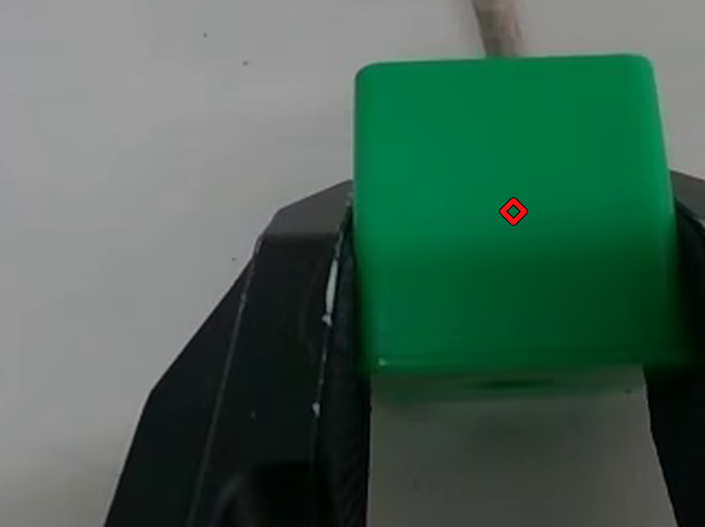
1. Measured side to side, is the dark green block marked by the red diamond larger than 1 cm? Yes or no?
yes
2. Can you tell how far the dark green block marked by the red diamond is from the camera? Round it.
Maybe 7 cm.
